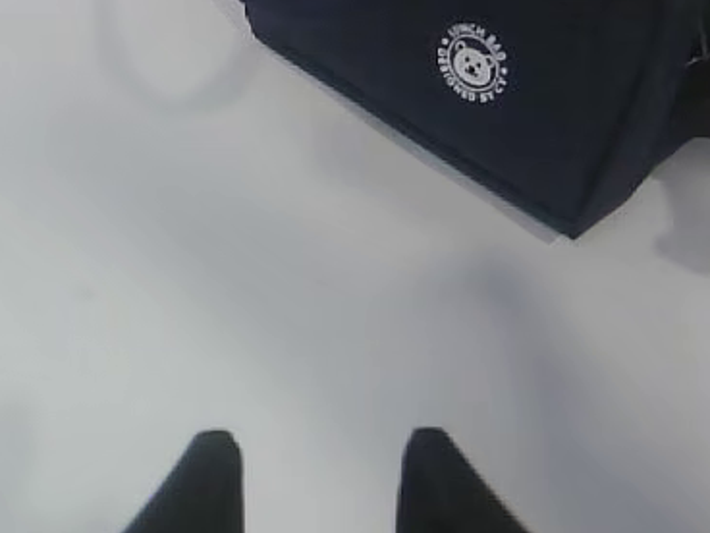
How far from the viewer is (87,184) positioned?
0.452 meters

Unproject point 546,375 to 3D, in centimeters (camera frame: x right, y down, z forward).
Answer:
(7.6, 4.3, 38.5)

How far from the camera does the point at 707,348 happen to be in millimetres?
387

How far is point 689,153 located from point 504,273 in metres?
0.107

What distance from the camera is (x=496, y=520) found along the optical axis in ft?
0.306

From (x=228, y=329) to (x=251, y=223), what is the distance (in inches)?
2.21

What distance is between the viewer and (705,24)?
33.4 cm

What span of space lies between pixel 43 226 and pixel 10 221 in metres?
0.017

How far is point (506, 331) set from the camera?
15.61 inches

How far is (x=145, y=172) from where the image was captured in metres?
0.454

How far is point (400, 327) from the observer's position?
1.314ft

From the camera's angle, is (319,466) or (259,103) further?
(259,103)

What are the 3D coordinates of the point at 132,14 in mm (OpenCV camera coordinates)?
(-124, -140, 519)

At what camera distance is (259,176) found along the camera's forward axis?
17.69 inches

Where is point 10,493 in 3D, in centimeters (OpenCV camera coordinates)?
(-13.5, 8.9, 36.8)

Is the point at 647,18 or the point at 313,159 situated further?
the point at 313,159

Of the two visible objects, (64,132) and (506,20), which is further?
(64,132)

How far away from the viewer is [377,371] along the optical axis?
389mm

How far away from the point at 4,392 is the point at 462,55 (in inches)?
9.18

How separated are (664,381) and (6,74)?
14.16 inches

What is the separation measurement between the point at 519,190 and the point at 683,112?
7.3 cm
